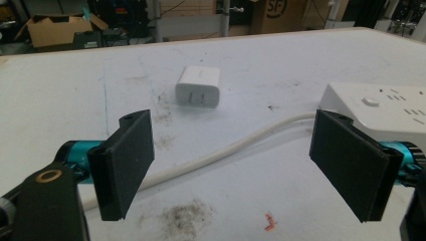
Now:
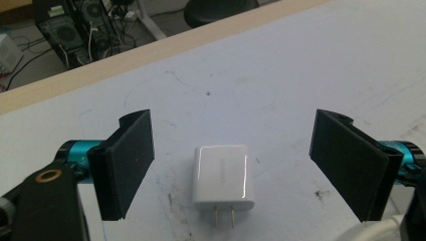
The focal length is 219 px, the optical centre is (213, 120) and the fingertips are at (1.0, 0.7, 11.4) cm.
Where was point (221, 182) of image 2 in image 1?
[198, 77]
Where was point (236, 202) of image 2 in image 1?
[207, 87]
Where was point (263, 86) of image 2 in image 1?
[243, 61]
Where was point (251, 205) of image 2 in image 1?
[217, 97]
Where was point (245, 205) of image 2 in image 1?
[213, 96]
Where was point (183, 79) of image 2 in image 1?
[184, 53]
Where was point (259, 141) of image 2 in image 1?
[233, 81]
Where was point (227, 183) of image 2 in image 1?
[202, 78]
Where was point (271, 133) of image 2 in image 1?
[243, 79]
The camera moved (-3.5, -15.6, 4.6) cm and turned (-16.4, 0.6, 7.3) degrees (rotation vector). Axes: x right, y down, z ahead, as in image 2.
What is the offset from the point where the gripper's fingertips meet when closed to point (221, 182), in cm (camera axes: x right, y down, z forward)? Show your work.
Match in image 1: (198, 77)
Lens distortion: small
Corrected for the turn = (198, 77) rotated by (16.4, -0.6, -7.3) degrees = (184, 9)
Disparity in y = 9 − 182 = -173 px
Pixels from centre = 9 − 120 = -111 px
Depth = (focal length × move down − pixels from centre × move ahead) ÷ disparity = (219 × (-15.6) − (-111) × 4.6) ÷ (-173) = (-3416.4 − (-510.6)) ÷ (-173) = -2905.8 ÷ (-173) = 16.8 cm
Right of the camera = (x − centre x) × depth ÷ focal length = (221 − 213) × 16.8 ÷ 219 = 0.6 cm
Down from the camera = (y − centre y) × depth ÷ focal length = (182 − 120) × 16.8 ÷ 219 = 4.8 cm
Offset = (right, down, depth) − fingertips = (0.6, 4.8, 16.8) − (1.0, 0.7, 11.4) = (-0.4, 4.1, 5.4) cm
Would the fingertips close on that exact spot? no
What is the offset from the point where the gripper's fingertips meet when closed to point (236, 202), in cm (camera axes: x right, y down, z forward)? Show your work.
Match in image 1: (207, 87)
Lens distortion: small
Corrected for the turn = (207, 87) rotated by (16.4, -0.6, -7.3) degrees = (195, 20)
Disparity in y = 20 − 202 = -182 px
Pixels from centre = 20 − 120 = -100 px
Depth = (focal length × move down − pixels from centre × move ahead) ÷ disparity = (219 × (-15.6) − (-100) × 4.6) ÷ (-182) = (-3416.4 − (-460)) ÷ (-182) = -2956.4 ÷ (-182) = 16.2 cm
Right of the camera = (x − centre x) × depth ÷ focal length = (236 − 213) × 16.2 ÷ 219 = 1.7 cm
Down from the camera = (y − centre y) × depth ÷ focal length = (202 − 120) × 16.2 ÷ 219 = 6.1 cm
Offset = (right, down, depth) − fingertips = (1.7, 6.1, 16.2) − (1.0, 0.7, 11.4) = (0.7, 5.4, 4.8) cm
Would the fingertips close on that exact spot? no
